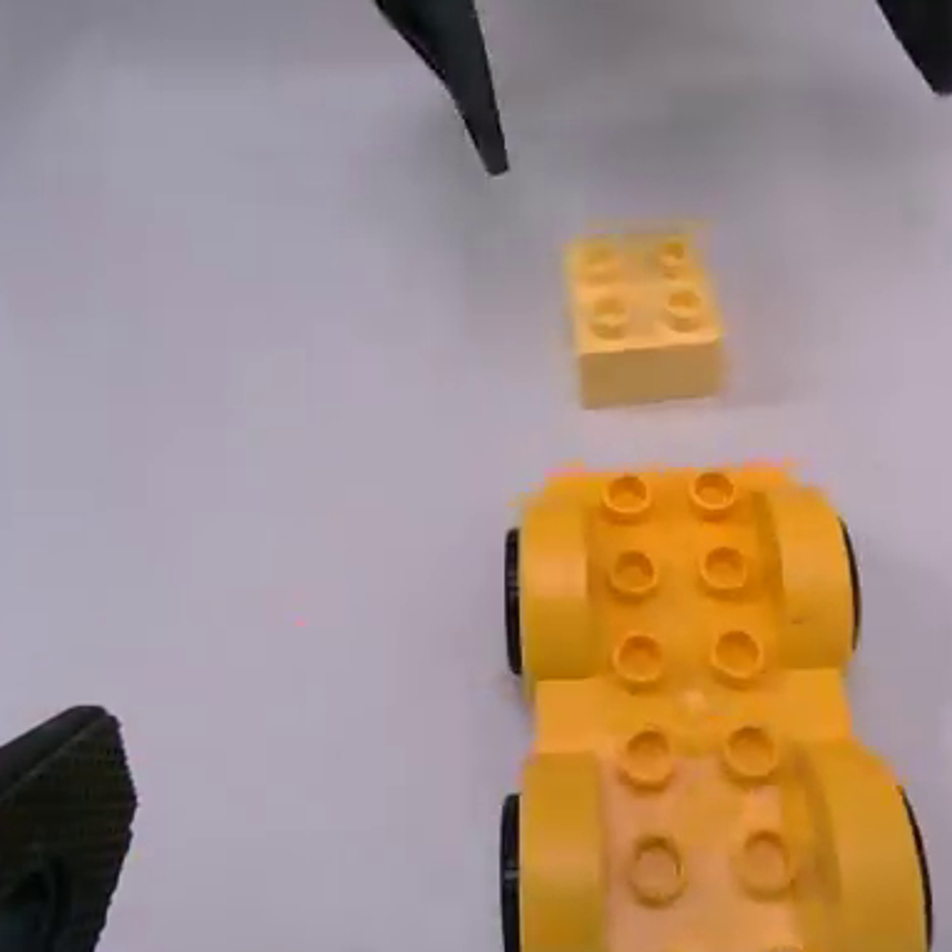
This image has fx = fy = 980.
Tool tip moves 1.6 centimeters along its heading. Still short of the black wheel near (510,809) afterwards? yes
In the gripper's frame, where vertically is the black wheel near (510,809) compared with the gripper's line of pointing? That's 4.6 centimeters down, gripper frame.
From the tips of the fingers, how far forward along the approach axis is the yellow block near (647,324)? Looks like 12.9 centimeters.
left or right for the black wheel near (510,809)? Looks like left.
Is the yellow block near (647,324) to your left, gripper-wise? no
